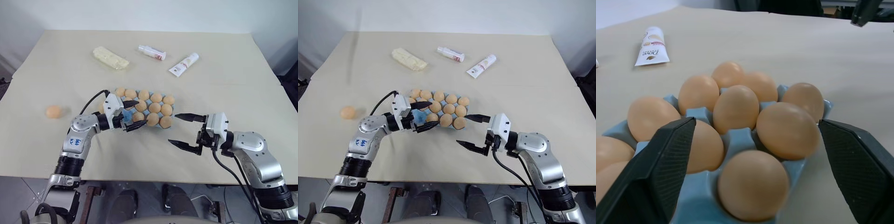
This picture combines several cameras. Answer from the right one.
What's the camera's distance to the light blue egg carton at (737, 139)?
a. 7 centimetres
b. 4 centimetres
c. 13 centimetres
d. 26 centimetres
-> c
Has the spot at pixel (878, 204) got more than 20 centimetres of space between it and the camera?
a. Yes
b. No
-> b
Distance of the spot at pixel (871, 150) from the lens?
a. 14 centimetres
b. 6 centimetres
c. 29 centimetres
-> b
Checking: how far is the spot at pixel (728, 93) from my camera right now?
a. 26 centimetres
b. 16 centimetres
c. 42 centimetres
-> b
Which has the lower depth value, the spot at pixel (854, 172) or the spot at pixel (764, 133)?
a. the spot at pixel (764, 133)
b. the spot at pixel (854, 172)
-> b
depth check: the spot at pixel (716, 75) beyond the spot at pixel (724, 151)?
a. Yes
b. No
-> a
